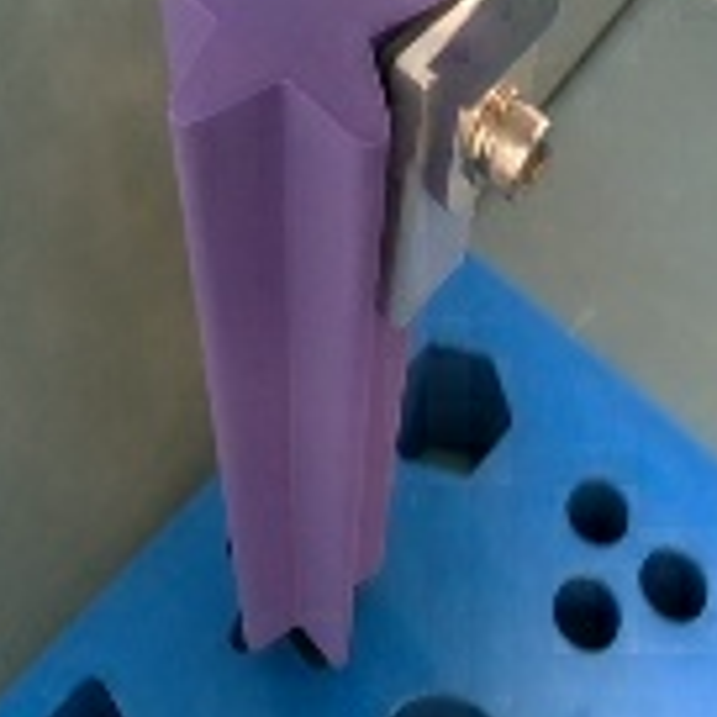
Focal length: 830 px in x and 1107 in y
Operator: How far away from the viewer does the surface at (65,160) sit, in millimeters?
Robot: 291 mm
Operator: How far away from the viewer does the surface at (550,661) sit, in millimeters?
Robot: 240 mm
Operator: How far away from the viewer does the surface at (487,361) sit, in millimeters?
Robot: 294 mm
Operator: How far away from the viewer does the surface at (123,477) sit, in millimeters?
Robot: 300 mm
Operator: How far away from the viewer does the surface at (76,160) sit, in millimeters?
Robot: 293 mm
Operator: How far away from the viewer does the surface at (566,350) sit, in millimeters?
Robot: 292 mm
